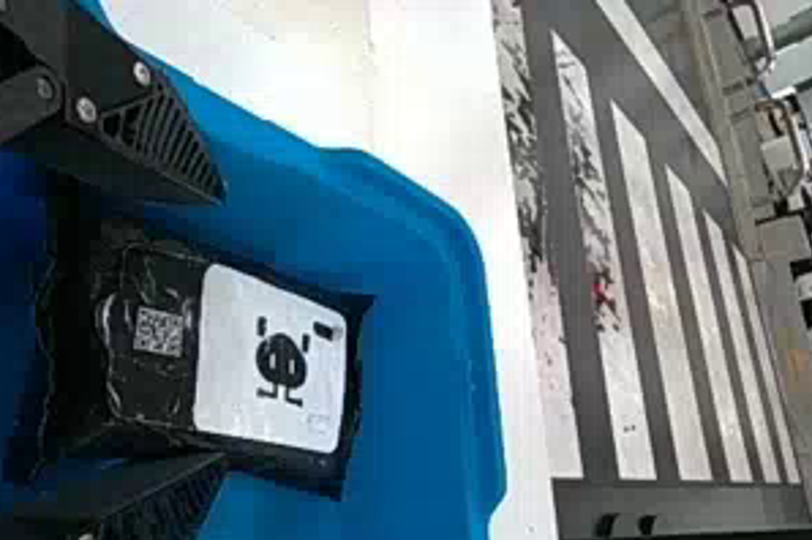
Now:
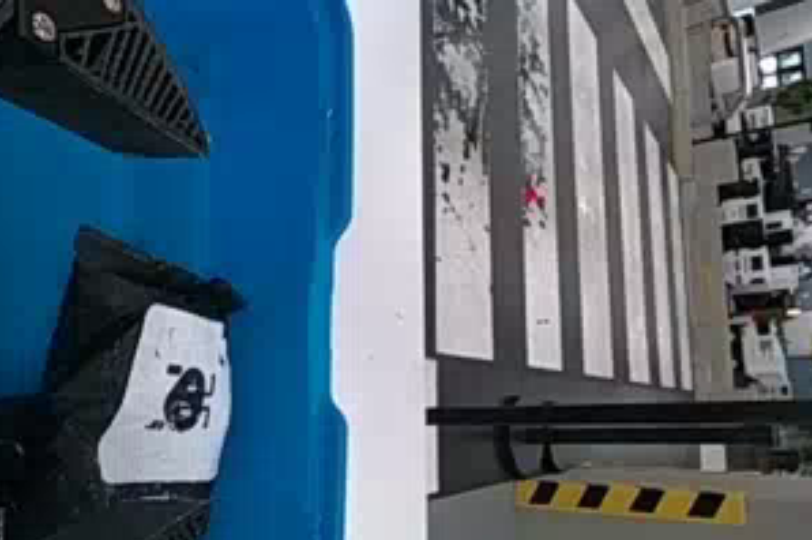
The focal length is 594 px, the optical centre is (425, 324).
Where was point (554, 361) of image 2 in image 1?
[647, 470]
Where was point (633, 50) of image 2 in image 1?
[681, 143]
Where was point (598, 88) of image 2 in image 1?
[652, 185]
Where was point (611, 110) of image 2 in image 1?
[669, 203]
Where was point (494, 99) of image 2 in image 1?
[554, 211]
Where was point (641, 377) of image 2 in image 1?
[742, 475]
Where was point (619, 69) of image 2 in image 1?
[671, 163]
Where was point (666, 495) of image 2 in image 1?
out of view
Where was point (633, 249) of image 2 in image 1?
[712, 339]
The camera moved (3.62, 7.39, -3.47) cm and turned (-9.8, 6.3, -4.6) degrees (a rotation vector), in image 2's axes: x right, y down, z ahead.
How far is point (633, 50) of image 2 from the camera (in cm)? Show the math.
Match in image 1: (681, 143)
Lens distortion: small
Corrected for the turn = (681, 143) rotated by (9.8, -6.3, 4.6) degrees = (638, 55)
Disparity in x = 638 - 633 = 5 px, too small to triangulate
Estimated depth: about 464.5 cm
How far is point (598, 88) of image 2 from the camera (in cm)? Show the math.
Match in image 1: (652, 185)
Lens distortion: small
Corrected for the turn = (652, 185) rotated by (9.8, -6.3, 4.6) degrees = (604, 97)
Disparity in y = 97 - 88 = 9 px, too small to triangulate
Estimated depth: about 372.7 cm
